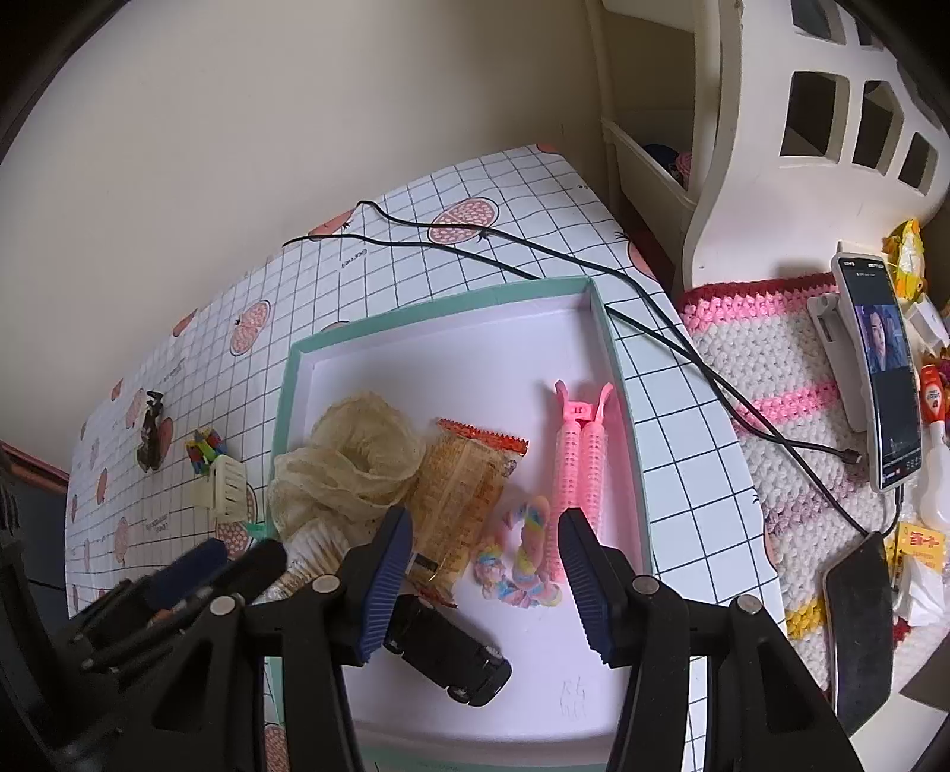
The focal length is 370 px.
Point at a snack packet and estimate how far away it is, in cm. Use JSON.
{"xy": [466, 467], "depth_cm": 19.3}
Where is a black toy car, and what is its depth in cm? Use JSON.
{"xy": [446, 655], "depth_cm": 15.8}
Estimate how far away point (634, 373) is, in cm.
21.5
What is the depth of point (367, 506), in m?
0.186
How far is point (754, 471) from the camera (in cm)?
17.8
